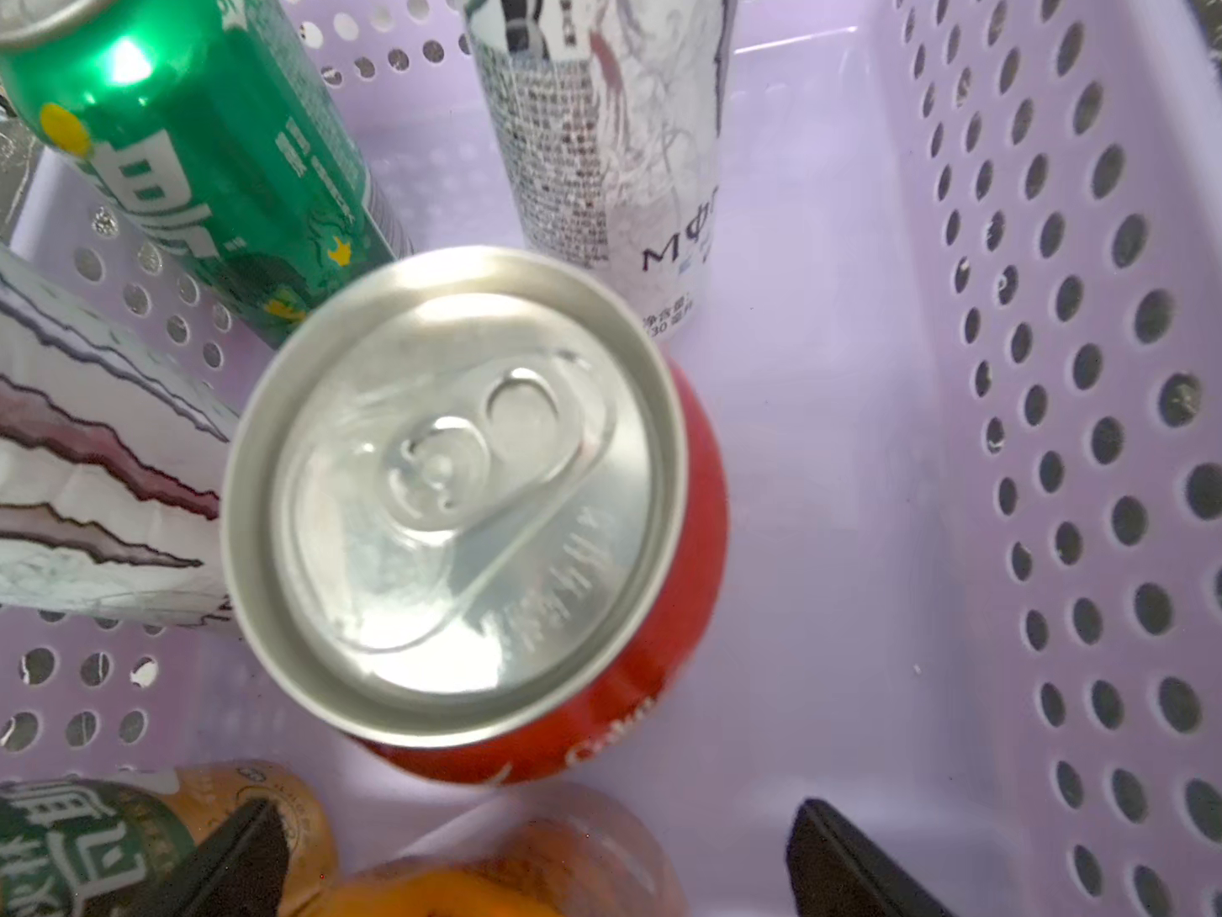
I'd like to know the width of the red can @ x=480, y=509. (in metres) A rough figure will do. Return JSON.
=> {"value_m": 0.06}
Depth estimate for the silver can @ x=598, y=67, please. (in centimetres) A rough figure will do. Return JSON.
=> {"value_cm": 10}
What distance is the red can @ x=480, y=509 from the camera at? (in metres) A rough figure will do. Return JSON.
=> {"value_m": 0.06}
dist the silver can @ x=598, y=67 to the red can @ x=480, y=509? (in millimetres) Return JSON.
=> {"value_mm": 86}
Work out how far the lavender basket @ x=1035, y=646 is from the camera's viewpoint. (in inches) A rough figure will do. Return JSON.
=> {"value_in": 5}
